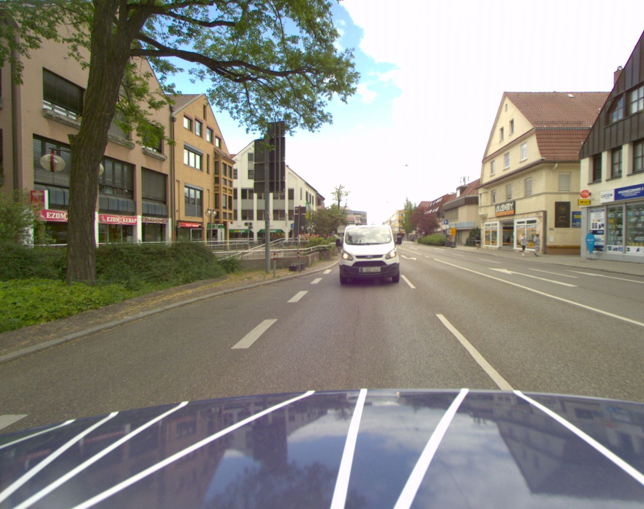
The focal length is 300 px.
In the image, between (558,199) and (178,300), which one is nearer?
(178,300)

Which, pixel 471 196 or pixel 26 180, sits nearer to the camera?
pixel 26 180

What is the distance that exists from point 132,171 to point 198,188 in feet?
24.6

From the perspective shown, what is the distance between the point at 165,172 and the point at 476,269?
23171 millimetres

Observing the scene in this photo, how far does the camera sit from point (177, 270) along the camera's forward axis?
1080 cm

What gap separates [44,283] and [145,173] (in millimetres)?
16175

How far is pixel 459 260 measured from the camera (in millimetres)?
17943

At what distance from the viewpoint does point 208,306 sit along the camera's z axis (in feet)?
26.4

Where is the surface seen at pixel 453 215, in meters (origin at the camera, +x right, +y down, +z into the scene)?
(25.76, -7.61, 54.44)

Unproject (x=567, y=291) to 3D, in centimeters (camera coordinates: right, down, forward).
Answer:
(678, 103, 739)

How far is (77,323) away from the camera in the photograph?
20.0 feet

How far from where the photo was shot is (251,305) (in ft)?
26.1

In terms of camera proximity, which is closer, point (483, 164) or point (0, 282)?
point (0, 282)

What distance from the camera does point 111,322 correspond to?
6.51 metres

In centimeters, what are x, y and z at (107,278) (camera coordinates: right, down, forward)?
(-613, 65, 979)

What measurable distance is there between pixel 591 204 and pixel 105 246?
932 inches

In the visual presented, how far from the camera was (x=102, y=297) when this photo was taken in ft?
25.0

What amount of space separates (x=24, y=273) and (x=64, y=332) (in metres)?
4.75

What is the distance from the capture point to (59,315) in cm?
605

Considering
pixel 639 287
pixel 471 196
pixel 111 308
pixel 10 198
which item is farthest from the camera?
pixel 471 196

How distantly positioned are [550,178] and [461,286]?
18.3m

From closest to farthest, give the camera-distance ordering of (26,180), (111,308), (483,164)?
(111,308) < (26,180) < (483,164)

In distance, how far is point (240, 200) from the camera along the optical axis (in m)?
49.9
